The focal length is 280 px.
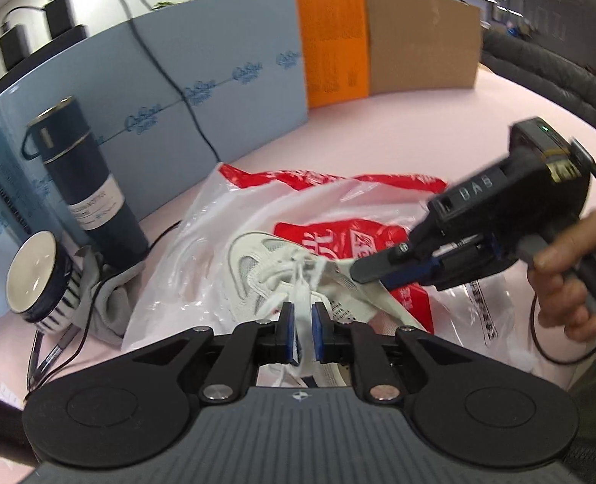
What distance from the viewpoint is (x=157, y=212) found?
1.304 ft

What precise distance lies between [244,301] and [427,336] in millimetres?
163

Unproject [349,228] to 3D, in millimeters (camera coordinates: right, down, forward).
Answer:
(57, -15, 314)

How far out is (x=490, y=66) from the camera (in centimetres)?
137.7

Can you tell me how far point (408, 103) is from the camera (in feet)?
1.918

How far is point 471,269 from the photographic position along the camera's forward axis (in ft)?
0.624

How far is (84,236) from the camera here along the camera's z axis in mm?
316

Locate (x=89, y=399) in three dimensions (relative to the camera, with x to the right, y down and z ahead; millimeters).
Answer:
(-49, 37, 46)

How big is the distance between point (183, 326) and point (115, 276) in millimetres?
98

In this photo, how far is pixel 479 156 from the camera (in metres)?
0.418

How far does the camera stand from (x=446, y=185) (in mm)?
316

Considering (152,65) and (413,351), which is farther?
(152,65)

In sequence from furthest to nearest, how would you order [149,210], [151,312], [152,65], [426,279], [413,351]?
[149,210] > [152,65] > [151,312] > [426,279] > [413,351]

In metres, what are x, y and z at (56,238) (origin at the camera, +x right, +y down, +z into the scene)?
(-0.298, -0.004, 0.257)

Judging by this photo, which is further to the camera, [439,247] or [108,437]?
[439,247]

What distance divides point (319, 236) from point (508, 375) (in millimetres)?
273

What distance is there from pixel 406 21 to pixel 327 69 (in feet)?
0.820

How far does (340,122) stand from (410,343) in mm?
523

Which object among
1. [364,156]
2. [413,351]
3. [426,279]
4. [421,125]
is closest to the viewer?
[413,351]

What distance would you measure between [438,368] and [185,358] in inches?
2.81

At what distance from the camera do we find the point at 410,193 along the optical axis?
13.11 inches

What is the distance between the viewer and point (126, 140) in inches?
12.18
